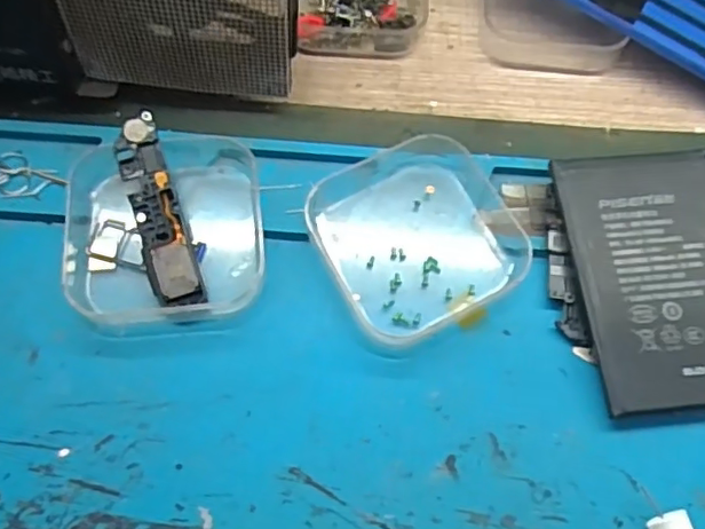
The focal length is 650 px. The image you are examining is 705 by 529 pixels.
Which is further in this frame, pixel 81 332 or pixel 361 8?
pixel 361 8

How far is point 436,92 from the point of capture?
273mm

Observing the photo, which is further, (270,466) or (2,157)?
(2,157)

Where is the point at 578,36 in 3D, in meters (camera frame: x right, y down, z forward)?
(0.101, -0.102, 0.291)

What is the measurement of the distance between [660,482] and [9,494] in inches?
7.49

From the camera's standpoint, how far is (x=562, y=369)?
211mm

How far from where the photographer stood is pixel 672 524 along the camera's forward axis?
0.595 feet

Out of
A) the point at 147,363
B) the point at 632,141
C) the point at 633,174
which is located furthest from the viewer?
the point at 632,141

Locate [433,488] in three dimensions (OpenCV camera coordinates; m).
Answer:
(0.024, 0.066, 0.191)

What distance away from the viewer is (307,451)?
19.4 centimetres

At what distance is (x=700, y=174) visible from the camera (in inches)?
9.02

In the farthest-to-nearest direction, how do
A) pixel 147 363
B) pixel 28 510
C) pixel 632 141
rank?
1. pixel 632 141
2. pixel 147 363
3. pixel 28 510

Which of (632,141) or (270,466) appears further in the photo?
(632,141)

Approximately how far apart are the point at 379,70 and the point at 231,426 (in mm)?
161

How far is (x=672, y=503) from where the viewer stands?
19.2 centimetres

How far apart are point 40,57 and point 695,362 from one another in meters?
0.245

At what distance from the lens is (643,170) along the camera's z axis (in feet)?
0.754

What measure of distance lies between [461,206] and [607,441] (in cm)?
9.1

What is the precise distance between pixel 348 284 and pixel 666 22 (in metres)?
0.187

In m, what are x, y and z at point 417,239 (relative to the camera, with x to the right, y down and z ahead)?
(0.023, -0.009, 0.227)

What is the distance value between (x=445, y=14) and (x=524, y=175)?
0.315 feet

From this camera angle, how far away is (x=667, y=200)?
0.225 meters

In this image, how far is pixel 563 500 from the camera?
7.52 inches
